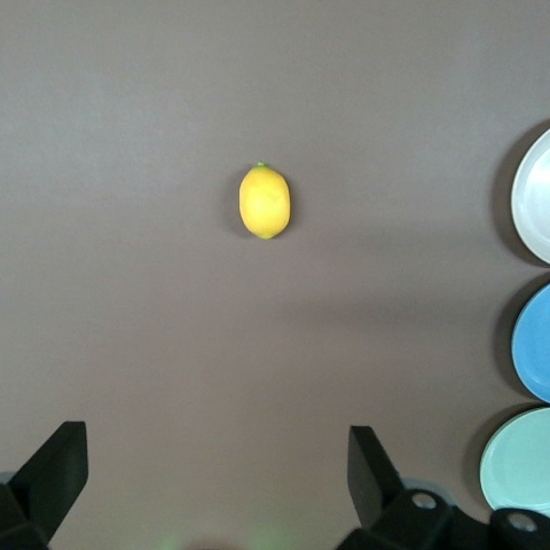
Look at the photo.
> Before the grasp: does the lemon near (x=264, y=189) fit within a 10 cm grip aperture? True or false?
true
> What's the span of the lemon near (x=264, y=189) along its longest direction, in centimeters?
9.3 cm
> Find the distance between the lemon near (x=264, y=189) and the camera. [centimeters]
52.6 cm
